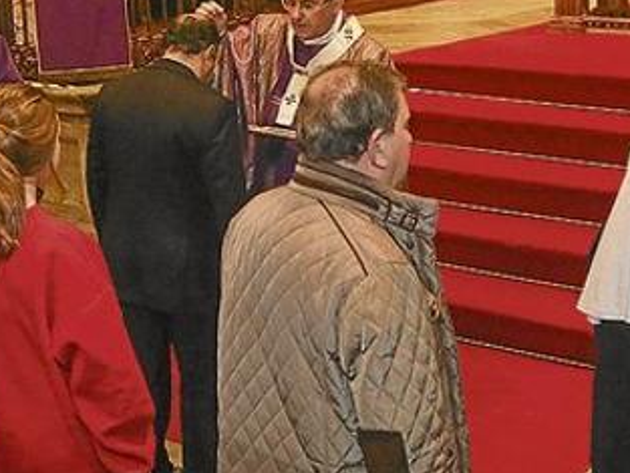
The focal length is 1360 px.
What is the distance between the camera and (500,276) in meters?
6.41

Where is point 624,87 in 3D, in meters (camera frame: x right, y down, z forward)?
(1.61, -0.78, 7.11)

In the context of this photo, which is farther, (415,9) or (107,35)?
(415,9)

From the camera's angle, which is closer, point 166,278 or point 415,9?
point 166,278

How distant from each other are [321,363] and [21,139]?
85cm

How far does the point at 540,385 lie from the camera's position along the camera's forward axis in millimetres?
5633

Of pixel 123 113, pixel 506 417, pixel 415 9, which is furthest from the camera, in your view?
pixel 415 9

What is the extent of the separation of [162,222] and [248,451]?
5.60 ft

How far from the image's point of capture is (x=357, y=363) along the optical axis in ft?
8.45

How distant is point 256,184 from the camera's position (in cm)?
565

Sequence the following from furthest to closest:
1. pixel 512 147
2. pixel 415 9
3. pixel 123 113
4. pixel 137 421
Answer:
pixel 415 9
pixel 512 147
pixel 123 113
pixel 137 421

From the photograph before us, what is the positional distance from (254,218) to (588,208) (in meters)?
3.94

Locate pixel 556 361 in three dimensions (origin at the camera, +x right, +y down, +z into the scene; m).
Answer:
(1.03, 0.53, 5.86)

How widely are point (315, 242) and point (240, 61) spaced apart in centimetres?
312

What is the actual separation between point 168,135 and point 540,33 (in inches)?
211

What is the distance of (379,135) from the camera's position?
2.67 m

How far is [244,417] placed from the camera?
2830 millimetres

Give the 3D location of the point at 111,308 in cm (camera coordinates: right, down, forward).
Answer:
(-45, 16, 298)

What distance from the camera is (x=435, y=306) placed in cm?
269

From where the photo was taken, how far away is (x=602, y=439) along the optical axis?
2.99 m

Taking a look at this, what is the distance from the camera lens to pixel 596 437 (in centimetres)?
303

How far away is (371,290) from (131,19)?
6.85m

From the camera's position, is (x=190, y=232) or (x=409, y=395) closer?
(x=409, y=395)
